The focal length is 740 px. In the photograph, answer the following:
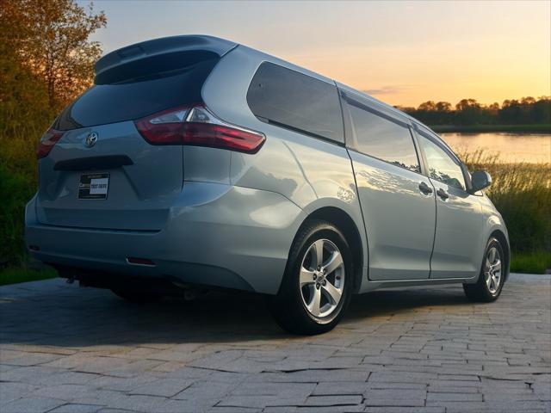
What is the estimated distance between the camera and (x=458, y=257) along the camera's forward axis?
23.4 ft

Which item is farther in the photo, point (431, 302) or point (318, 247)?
point (431, 302)

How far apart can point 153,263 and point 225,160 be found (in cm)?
78

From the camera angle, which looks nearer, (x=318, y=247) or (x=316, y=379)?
(x=316, y=379)

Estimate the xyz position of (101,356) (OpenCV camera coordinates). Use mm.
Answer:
(-1051, 906, 4449)

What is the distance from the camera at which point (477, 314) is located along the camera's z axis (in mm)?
6898

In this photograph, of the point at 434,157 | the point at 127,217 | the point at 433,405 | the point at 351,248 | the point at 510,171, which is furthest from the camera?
the point at 510,171

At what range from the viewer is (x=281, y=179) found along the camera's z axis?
191 inches

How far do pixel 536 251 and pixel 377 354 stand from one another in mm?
10462

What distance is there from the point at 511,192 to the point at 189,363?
12.9 metres

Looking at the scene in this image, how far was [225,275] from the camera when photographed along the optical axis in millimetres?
4625

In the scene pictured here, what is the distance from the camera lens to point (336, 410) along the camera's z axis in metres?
3.41

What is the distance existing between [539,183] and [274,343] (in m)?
13.4

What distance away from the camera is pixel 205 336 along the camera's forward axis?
5059 mm

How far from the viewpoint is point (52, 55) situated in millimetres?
44000

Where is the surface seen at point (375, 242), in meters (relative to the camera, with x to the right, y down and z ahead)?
(0.78, 0.28, 5.73)

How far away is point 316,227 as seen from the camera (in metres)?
5.12

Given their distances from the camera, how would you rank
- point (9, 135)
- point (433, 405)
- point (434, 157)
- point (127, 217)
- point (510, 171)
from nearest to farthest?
point (433, 405) → point (127, 217) → point (434, 157) → point (9, 135) → point (510, 171)

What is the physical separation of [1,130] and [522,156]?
1242 cm

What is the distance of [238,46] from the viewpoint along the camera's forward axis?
507 centimetres

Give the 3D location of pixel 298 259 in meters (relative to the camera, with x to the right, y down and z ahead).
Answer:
(0.15, 0.36, 4.98)

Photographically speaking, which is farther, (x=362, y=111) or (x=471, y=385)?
(x=362, y=111)

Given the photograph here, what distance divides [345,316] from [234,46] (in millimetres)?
2551
